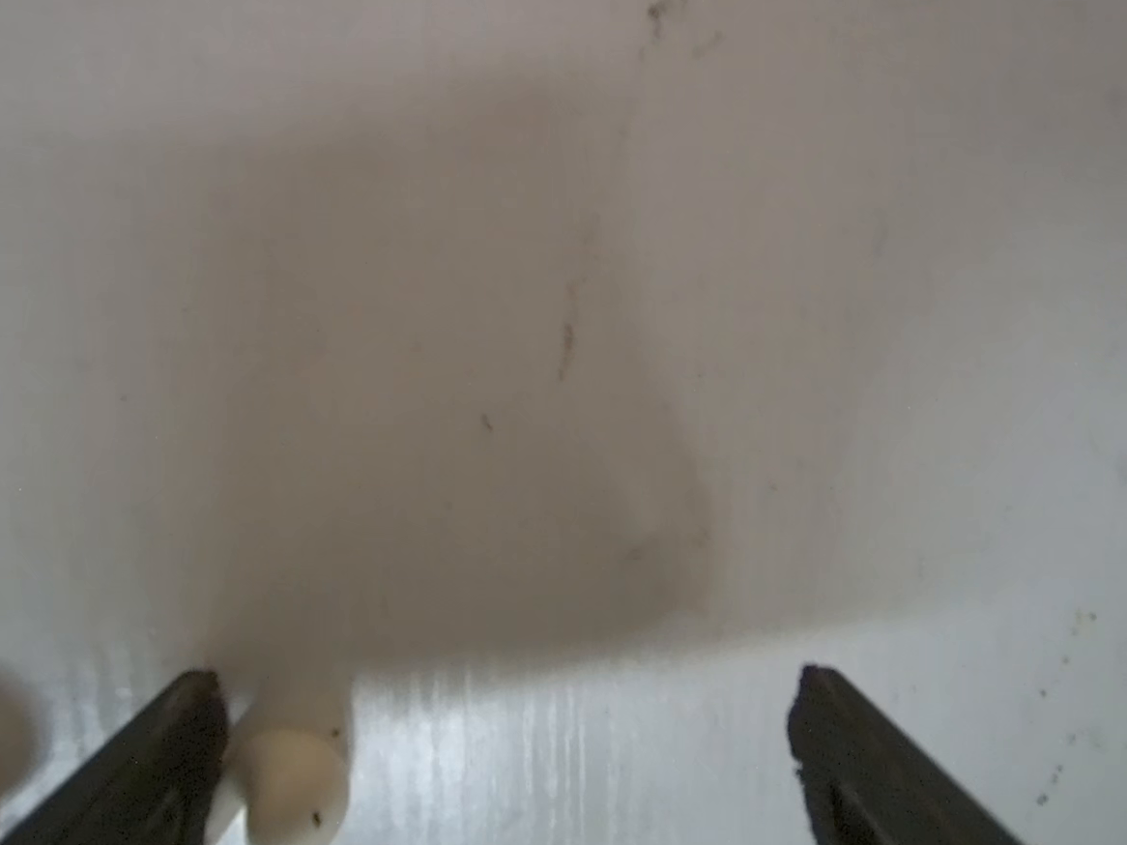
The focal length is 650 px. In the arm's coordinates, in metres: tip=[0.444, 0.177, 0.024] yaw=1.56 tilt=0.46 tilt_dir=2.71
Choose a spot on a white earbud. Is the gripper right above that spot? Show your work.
White earbud: at (297, 789)
Spot straight below the gripper: (486, 661)
Error right in the picture: about -0.030 m
Error up in the picture: about -0.013 m
Picture right, in the arm's axes = (cos(yaw), sin(yaw)) = (cos(1.56), sin(1.56)) = (0.011, 1.000)
Picture up, in the arm's axes = (-sin(yaw), cos(yaw)) = (-1.000, 0.011)
Move = error right * picture right + error up * picture up = -0.030 * (0.011, 1.000) + (-0.013) * (-1.000, 0.011) = (0.013, -0.030) m
Target = tip + move = (0.444, 0.177) + (0.013, -0.030) = (0.457, 0.147) m
Distance to move = sqrt(0.013^2 + (-0.030)^2) = 0.033 m
Lined up (within 0.02 m)? 0.033 >= 0.02, so no
